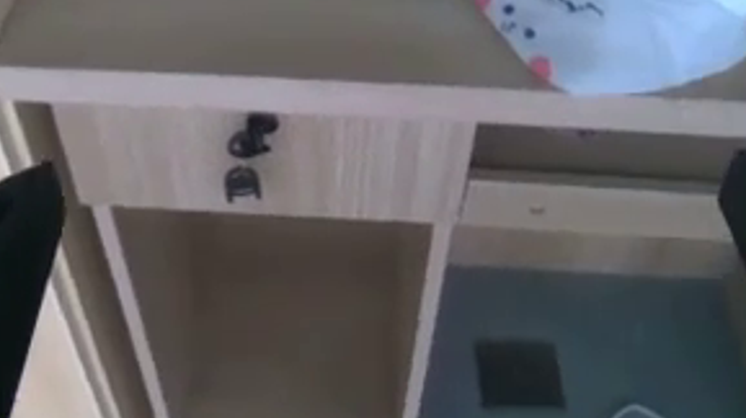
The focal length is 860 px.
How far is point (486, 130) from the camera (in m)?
0.610
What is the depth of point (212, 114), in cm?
55.1
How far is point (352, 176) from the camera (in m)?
0.594
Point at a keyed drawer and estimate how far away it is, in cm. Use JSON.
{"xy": [158, 158], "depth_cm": 58.6}
